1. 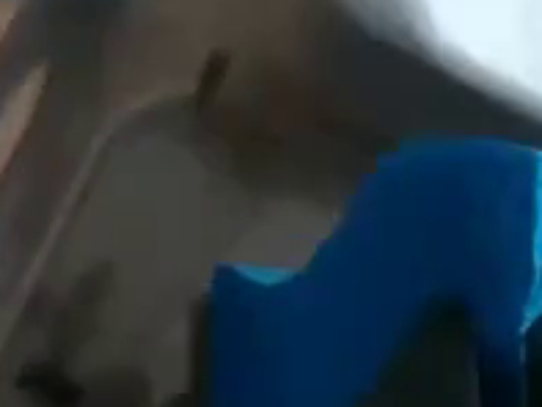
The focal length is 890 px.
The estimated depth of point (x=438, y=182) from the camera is 106 mm.
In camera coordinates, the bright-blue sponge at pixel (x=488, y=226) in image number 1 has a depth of 97 mm.
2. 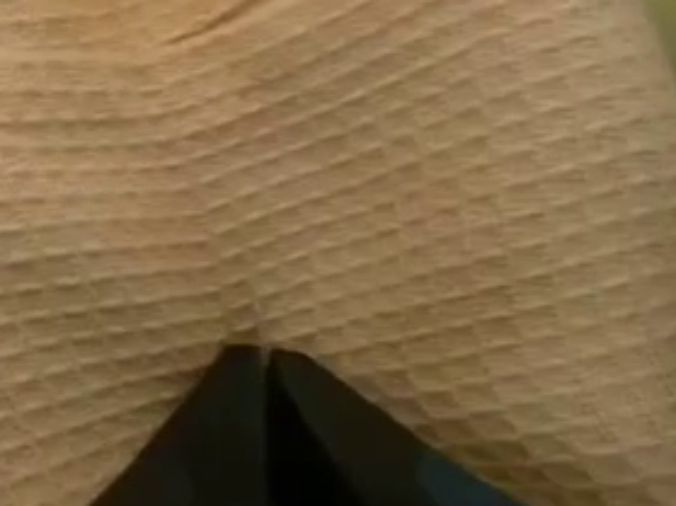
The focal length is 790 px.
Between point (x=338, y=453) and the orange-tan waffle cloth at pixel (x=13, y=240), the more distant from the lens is the orange-tan waffle cloth at pixel (x=13, y=240).
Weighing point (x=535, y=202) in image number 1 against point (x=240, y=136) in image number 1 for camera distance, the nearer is point (x=535, y=202) in image number 1.
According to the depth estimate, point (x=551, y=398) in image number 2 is 113 mm from the camera.
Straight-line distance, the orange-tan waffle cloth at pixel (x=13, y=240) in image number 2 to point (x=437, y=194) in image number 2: 58 mm.
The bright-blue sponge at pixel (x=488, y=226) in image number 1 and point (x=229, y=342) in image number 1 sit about 99 mm from each other.
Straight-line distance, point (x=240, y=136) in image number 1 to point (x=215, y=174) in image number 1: 11 mm.
